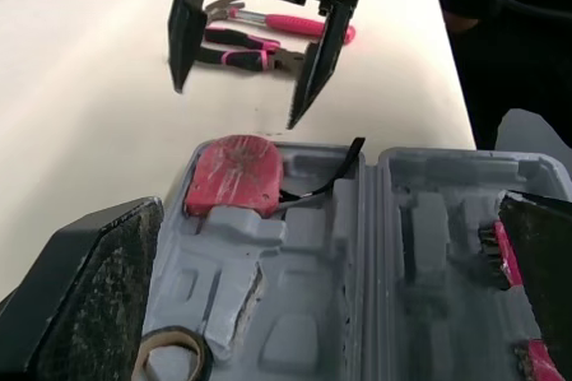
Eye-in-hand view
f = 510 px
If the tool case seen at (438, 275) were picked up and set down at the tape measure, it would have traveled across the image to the left.
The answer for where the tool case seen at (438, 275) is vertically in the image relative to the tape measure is down.
